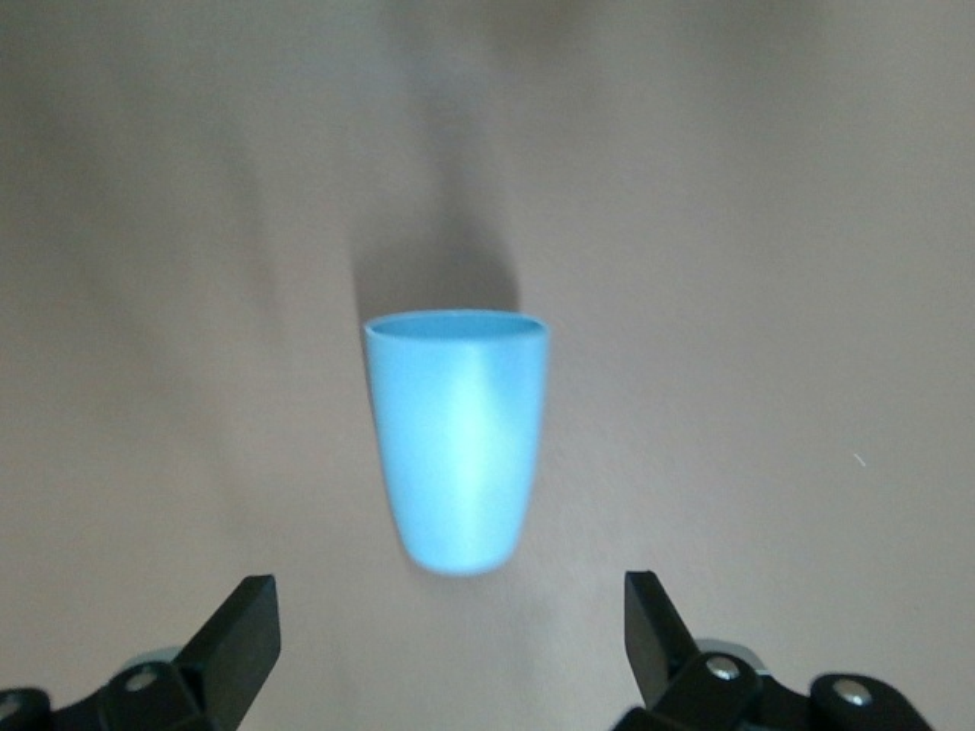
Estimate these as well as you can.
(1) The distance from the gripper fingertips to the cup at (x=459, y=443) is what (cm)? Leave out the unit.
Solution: 7.0
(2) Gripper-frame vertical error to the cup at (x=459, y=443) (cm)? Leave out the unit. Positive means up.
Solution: 2.3
